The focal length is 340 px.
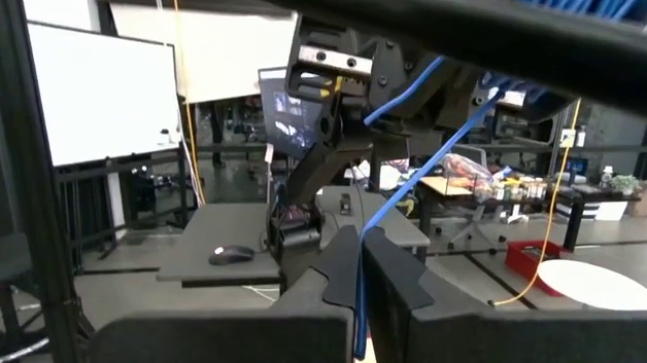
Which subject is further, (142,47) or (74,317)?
(142,47)

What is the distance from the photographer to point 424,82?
187 mm

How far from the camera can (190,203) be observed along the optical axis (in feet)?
11.04

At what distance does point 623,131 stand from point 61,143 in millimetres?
6132

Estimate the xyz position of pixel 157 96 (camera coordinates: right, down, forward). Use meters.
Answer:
(-1.409, -0.725, 2.821)

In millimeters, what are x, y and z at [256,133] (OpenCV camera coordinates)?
(-727, -523, 3607)

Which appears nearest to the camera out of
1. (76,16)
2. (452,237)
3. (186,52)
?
(76,16)

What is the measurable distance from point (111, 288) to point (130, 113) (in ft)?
4.39

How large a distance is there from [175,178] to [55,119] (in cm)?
126.3

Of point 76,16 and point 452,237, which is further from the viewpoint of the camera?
point 452,237

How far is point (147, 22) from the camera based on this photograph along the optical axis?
9.528ft

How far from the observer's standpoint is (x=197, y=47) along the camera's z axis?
3052 millimetres

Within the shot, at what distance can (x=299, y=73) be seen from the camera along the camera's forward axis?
22.8 centimetres

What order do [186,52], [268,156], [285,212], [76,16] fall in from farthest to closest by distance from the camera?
1. [186,52]
2. [76,16]
3. [268,156]
4. [285,212]

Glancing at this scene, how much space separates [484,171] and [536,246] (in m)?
1.12

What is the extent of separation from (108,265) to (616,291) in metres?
3.23

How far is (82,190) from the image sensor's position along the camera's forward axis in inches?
98.88

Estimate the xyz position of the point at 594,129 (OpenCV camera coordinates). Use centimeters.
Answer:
(351.7, -68.1, 421.8)

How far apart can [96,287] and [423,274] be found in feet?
9.69

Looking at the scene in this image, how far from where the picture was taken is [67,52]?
2.23 m

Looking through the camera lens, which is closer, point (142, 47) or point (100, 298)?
point (100, 298)

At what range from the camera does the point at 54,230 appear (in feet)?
1.64

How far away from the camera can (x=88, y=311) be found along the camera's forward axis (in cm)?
214.0
